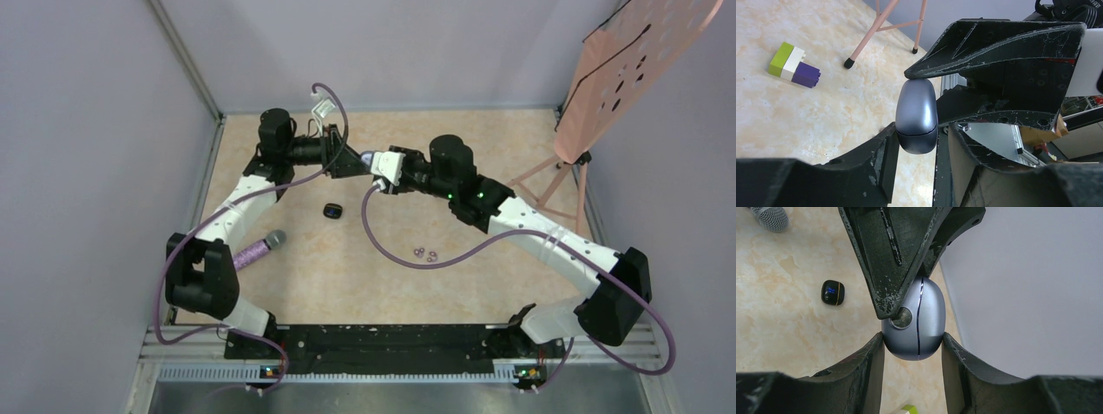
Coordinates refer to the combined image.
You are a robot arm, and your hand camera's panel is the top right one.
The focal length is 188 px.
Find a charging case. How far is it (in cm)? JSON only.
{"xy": [917, 116], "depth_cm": 11.4}
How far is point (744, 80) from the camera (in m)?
0.326
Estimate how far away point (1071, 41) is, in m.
0.122
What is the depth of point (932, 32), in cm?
79.4
